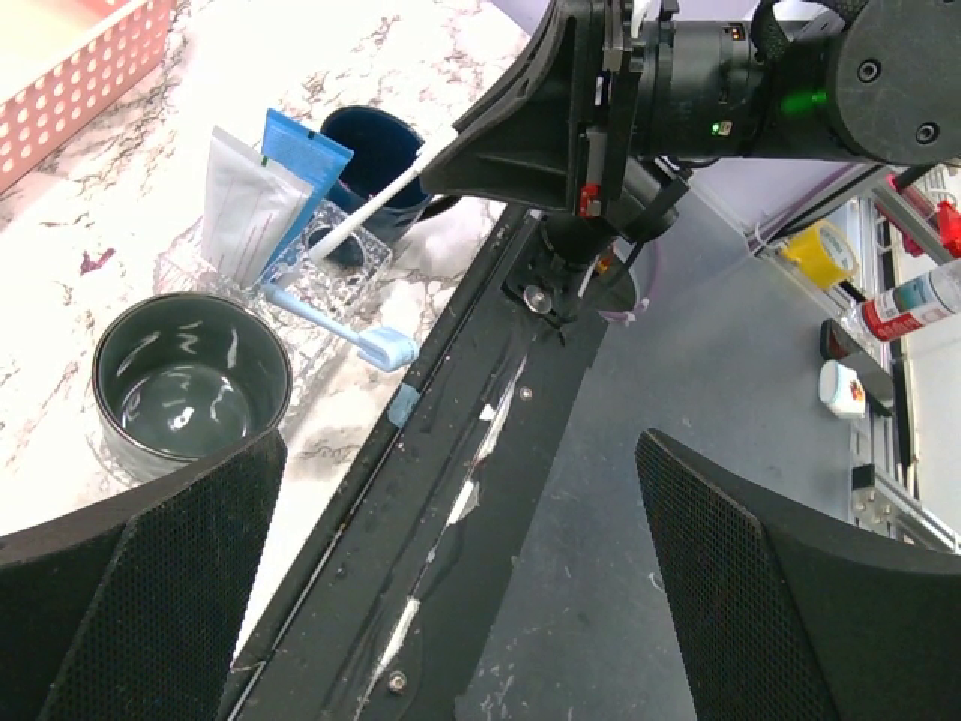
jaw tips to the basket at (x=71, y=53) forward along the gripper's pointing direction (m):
0.272
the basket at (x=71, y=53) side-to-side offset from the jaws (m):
left: 0.231
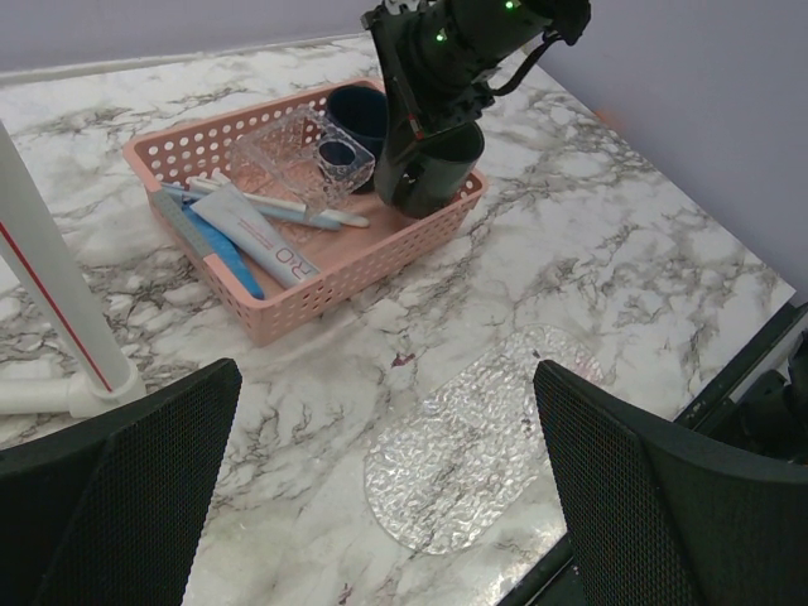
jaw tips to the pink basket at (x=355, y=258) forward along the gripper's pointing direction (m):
0.234
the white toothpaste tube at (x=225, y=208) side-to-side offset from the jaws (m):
left: 0.171
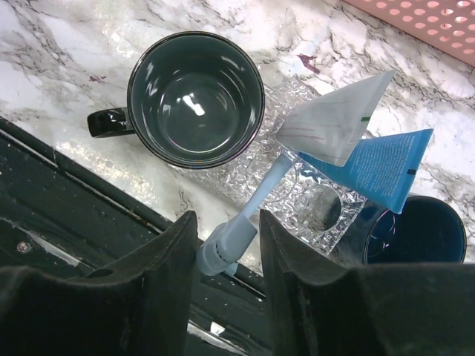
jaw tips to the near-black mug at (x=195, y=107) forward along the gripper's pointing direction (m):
0.143
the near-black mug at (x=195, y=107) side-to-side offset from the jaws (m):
left: 0.034
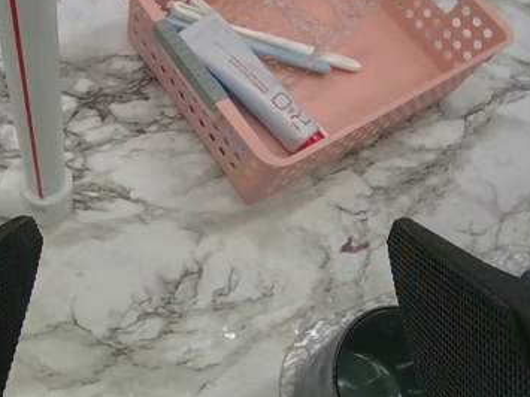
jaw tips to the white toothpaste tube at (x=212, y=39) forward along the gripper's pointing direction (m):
0.319
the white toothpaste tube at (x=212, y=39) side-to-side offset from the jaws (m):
left: 0.016
